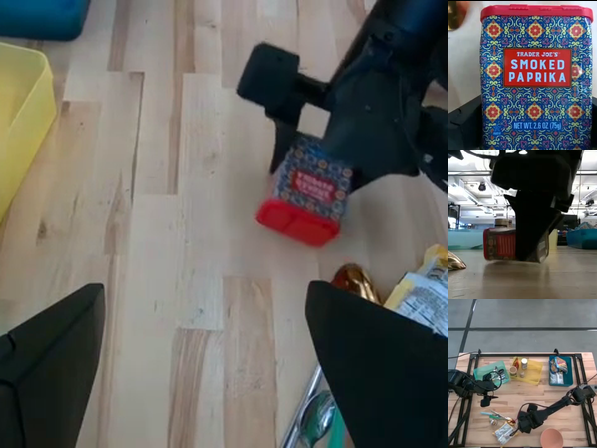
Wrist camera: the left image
* **gripper advance needed to reach the tin at (305, 197):** 22.6 centimeters
* **the tin at (305, 197) offset from gripper (L/R):** right 10.2 centimeters
